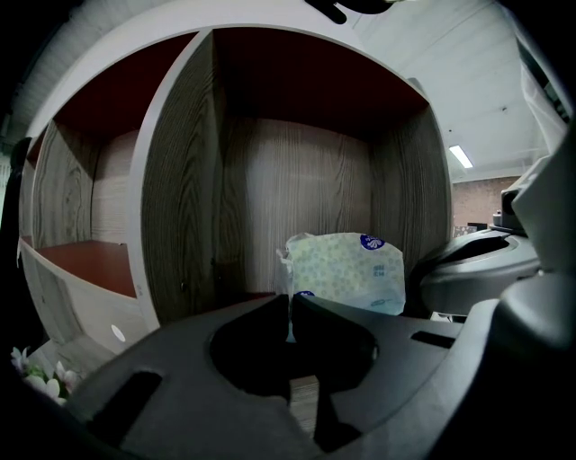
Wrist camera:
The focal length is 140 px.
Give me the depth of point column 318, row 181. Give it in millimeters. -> 194 millimeters.
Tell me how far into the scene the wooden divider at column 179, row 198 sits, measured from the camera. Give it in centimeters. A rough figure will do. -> 8 centimeters.
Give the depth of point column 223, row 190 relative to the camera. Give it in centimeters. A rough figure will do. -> 17 centimeters.
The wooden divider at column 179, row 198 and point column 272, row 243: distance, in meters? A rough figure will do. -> 0.13 meters.
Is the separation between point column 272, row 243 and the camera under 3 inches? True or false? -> False.
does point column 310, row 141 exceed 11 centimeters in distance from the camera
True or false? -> True.
